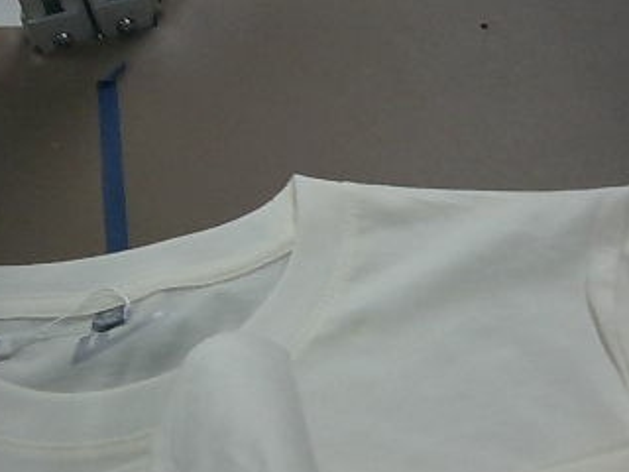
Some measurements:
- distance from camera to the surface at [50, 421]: 345mm
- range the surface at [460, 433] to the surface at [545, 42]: 198mm
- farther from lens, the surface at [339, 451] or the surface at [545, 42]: The surface at [545, 42]
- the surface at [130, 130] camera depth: 426mm
